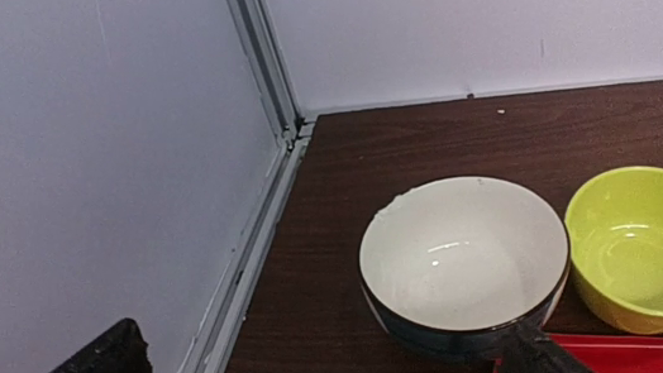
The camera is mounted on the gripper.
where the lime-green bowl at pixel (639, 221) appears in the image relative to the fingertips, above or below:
above
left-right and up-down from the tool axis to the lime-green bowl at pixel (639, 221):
8.5 inches to the right, then 2.5 inches down
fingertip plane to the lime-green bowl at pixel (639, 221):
4.8 inches
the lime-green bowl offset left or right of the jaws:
8.5 inches to the right
